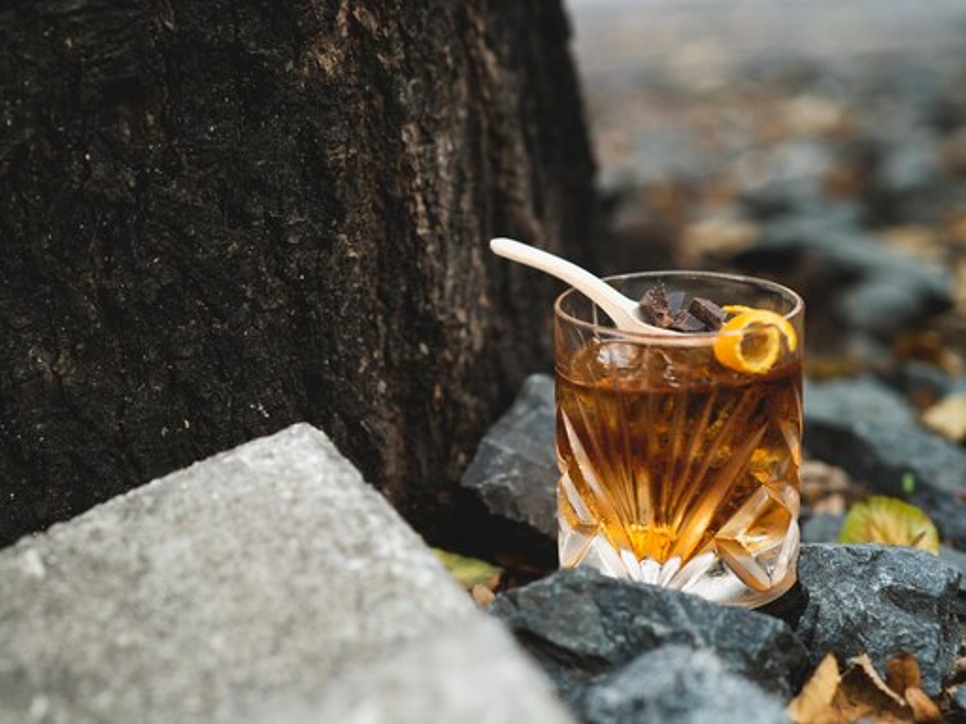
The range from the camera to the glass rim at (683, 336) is 53.8 centimetres.
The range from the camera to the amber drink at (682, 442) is 55.1 centimetres.
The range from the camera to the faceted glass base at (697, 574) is 57.0 centimetres.
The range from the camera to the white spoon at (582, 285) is 58.4 centimetres.
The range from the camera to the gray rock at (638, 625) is 52.2 centimetres.
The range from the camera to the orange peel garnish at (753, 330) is 53.6 centimetres.
